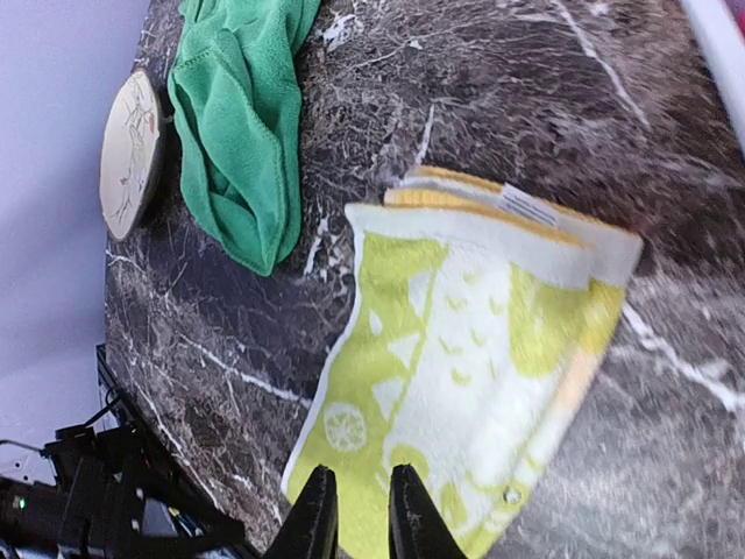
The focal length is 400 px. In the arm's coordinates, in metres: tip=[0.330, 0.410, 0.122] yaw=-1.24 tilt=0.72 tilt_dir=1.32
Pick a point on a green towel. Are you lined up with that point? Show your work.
Green towel: at (234, 92)
Going straight down, the gripper lands at: (483, 387)
Offset right in the image ≈ -0.161 m
Offset up in the image ≈ 0.165 m
Image right, in the arm's axes = (cos(yaw), sin(yaw)) = (cos(-1.24), sin(-1.24)) = (0.325, -0.946)
Image up, in the arm's axes = (-sin(yaw), cos(yaw)) = (0.946, 0.325)
Move = offset right × image right + offset up × image up = -0.161 × (0.325, -0.946) + 0.165 × (0.946, 0.325) = (0.104, 0.206) m
Target = tip + move = (0.330, 0.410) + (0.104, 0.206) = (0.434, 0.616) m
Distance to move = √(0.104² + 0.206²) = 0.231 m
Lined up (within 0.02 m)? 0.231 ≥ 0.02, so no
